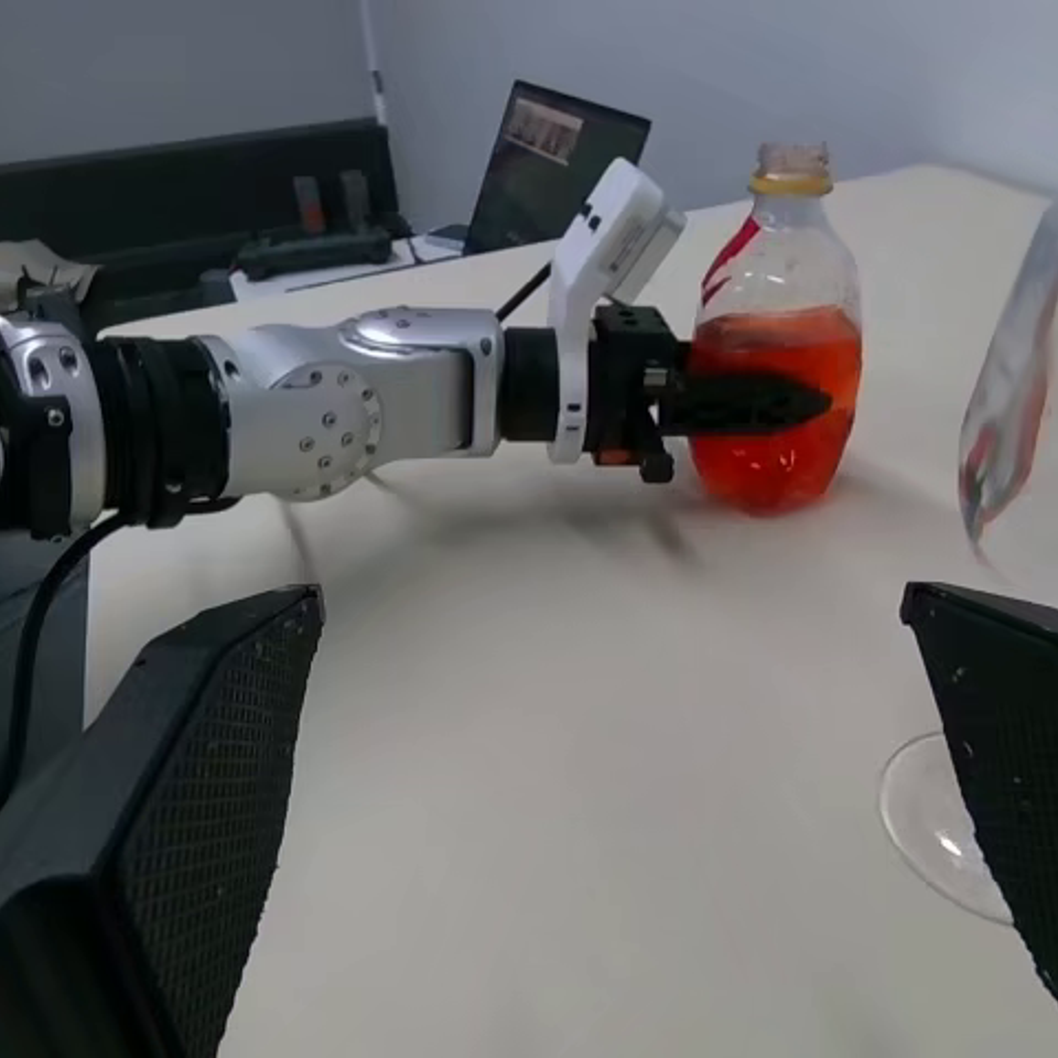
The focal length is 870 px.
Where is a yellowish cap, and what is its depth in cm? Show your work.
Location: (790, 170)
Opposite edges: (757, 169), (827, 169)
Apparent span = 827 − 757 = 70 px
Real span ≈ 2.6 cm
Depth = focal length × real span ÷ apparent span = 870 × 2.6 ÷ 70 = 32.3 cm
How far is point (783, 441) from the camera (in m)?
0.365
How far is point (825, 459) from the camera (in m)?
0.374
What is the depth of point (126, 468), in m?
0.298
